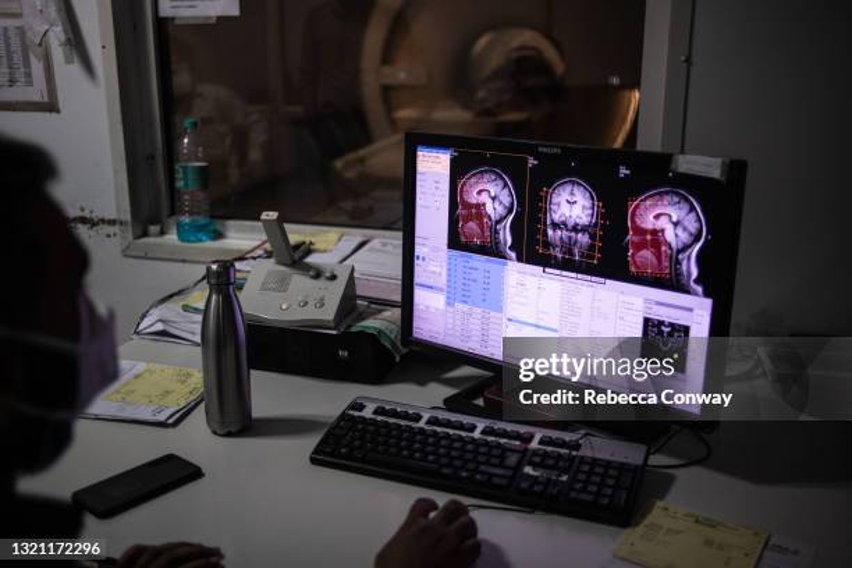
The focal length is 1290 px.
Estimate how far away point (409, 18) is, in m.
2.35
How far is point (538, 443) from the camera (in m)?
1.72
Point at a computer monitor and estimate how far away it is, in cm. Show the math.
Location: (564, 242)
Endpoints: (405, 245), (737, 242)
Size in the image = sqrt((737 - 405)^2 + (245 - 242)^2) = 332 px
Actual size: about 45.3 cm
Distance from the camera = focal length * actual size / size in the image = 1290 * 45.3 / 332 = 176.0 cm
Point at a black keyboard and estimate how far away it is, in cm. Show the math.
Location: (486, 458)
Endpoints: (325, 433), (639, 483)
Size in the image = sqrt((639 - 325)^2 + (483 - 433)^2) = 318 px
Actual size: about 42.0 cm
Distance from the camera = focal length * actual size / size in the image = 1290 * 42.0 / 318 = 170.4 cm
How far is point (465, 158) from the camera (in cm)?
182.2
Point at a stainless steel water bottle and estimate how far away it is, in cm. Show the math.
Location: (224, 354)
Endpoints: (219, 261), (229, 433)
Size in the image = sqrt((229 - 219)^2 + (433 - 261)^2) = 172 px
Actual size: about 23.9 cm
Distance from the camera = focal length * actual size / size in the image = 1290 * 23.9 / 172 = 179.2 cm
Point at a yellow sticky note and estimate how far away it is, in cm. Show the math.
Location: (159, 387)
Endpoints: (103, 397), (202, 382)
Size in the image = sqrt((202 - 103)^2 + (397 - 382)^2) = 100 px
Actual size: about 15.2 cm
Distance from the camera = focal length * actual size / size in the image = 1290 * 15.2 / 100 = 196.1 cm
